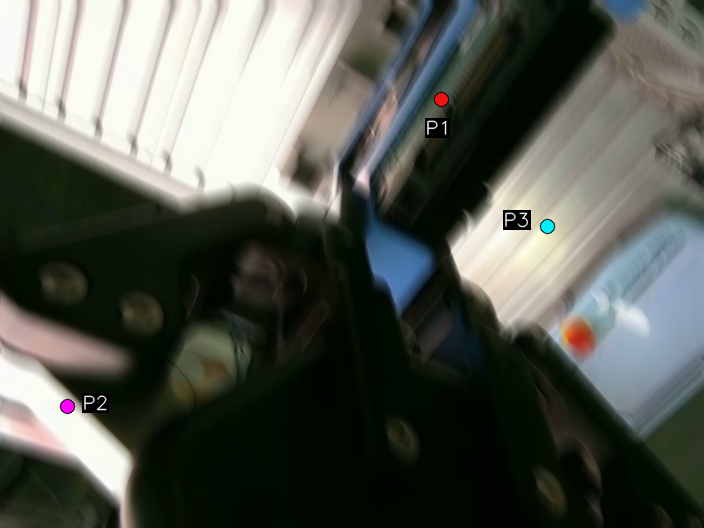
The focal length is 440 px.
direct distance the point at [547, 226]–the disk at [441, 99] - 427 mm
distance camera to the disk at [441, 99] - 125 mm
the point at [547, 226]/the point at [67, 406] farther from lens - the point at [547, 226]
